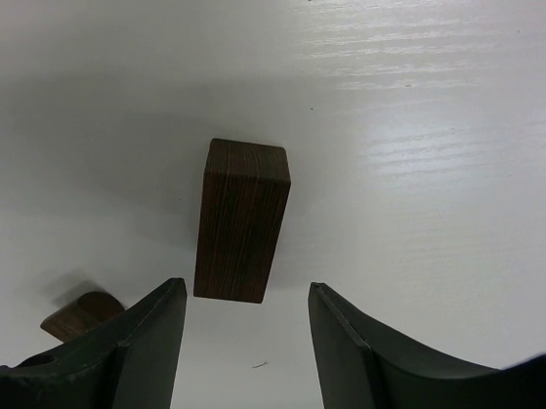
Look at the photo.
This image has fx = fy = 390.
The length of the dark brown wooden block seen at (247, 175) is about 2.5 in.
